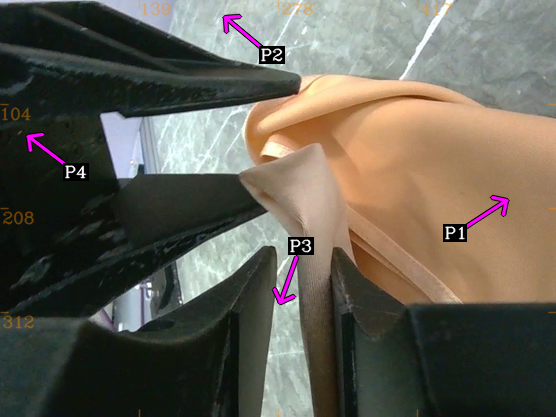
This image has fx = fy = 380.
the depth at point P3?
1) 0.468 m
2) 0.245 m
2) 0.245 m
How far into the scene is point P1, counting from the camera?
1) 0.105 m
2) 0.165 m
1) 0.105 m
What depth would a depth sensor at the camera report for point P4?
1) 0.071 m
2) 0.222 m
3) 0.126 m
3) 0.126 m
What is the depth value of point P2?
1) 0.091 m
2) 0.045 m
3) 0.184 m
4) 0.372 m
4) 0.372 m
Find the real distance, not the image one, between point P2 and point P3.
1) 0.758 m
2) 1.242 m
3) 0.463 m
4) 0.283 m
4) 0.283 m
